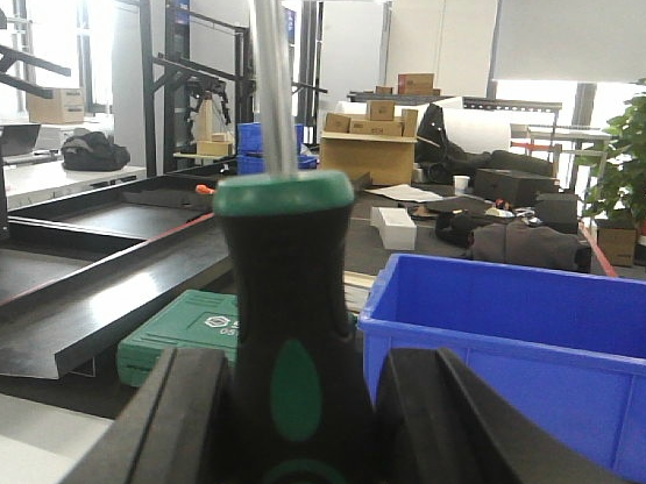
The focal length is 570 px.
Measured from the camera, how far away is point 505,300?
103.5 centimetres

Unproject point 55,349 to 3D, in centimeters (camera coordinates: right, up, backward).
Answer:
(-45.0, -18.1, -96.5)

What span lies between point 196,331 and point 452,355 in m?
0.877

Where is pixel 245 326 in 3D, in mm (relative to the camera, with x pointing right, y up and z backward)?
(-14, -16, -106)

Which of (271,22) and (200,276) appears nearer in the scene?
(271,22)

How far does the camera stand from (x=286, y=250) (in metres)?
0.095

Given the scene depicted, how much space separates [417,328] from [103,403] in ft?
1.688

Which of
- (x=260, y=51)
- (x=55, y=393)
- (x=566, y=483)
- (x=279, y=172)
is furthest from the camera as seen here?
(x=55, y=393)

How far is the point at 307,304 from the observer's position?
0.324 ft

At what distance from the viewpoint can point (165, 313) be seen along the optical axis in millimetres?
1006

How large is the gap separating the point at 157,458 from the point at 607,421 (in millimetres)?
766

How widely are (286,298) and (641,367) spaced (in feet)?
2.319

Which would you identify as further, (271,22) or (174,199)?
(174,199)

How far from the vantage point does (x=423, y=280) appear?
1067 millimetres

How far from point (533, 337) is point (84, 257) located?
1389 mm

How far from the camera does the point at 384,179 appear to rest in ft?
8.924

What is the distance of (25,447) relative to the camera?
81.7 cm

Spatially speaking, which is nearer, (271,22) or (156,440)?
(156,440)

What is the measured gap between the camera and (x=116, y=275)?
1.359 m

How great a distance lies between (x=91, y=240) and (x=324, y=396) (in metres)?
1.938

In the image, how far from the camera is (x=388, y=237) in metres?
1.705

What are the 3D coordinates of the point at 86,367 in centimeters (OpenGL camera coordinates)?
(-37.4, -19.8, -90.8)

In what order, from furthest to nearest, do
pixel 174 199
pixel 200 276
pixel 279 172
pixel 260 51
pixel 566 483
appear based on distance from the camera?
1. pixel 174 199
2. pixel 200 276
3. pixel 260 51
4. pixel 279 172
5. pixel 566 483
